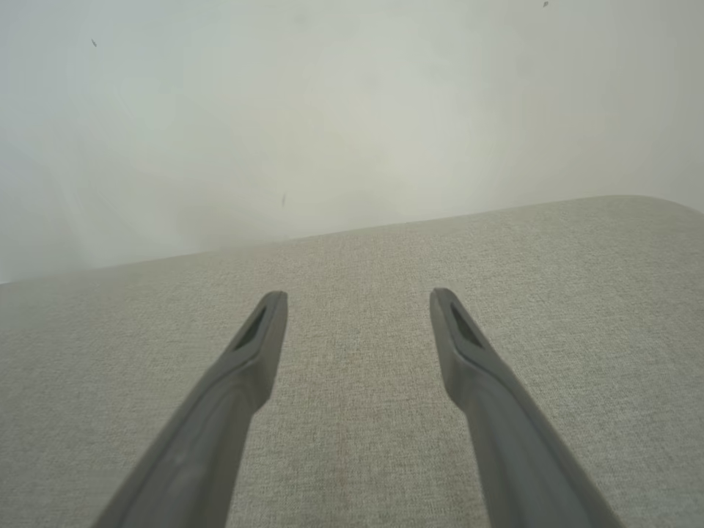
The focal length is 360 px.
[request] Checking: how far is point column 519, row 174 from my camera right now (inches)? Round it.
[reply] 21 inches
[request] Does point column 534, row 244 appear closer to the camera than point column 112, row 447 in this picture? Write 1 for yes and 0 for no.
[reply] 0
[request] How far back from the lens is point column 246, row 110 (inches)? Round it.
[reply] 21 inches
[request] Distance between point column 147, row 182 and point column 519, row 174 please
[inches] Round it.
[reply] 23 inches
